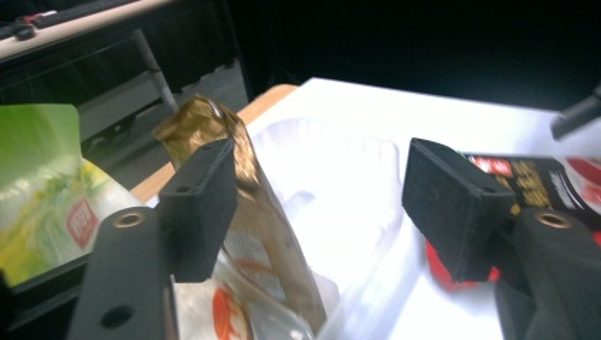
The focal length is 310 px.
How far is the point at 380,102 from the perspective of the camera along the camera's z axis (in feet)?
1.569

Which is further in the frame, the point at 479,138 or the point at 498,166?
the point at 479,138

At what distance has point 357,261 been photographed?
0.895 feet

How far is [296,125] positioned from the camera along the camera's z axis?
0.300m

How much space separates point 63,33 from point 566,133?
121.8cm

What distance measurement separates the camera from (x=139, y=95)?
1.648 metres

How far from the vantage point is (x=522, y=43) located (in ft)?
2.700

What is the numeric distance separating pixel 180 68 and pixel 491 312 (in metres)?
2.397

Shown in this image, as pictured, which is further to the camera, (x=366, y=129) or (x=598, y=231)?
(x=366, y=129)

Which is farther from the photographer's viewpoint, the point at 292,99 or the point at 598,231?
the point at 292,99

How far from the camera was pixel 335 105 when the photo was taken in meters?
0.492

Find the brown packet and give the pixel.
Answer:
(245, 213)

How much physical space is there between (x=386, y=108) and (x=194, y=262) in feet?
1.416

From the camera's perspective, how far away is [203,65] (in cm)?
236.1

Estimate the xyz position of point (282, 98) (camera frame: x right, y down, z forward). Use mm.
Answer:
(-33, -135, 580)

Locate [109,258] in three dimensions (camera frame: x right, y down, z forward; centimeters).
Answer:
(-3.8, 1.7, 6.0)

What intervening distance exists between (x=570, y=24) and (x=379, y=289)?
898 millimetres

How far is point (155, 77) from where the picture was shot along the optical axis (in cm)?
161.5
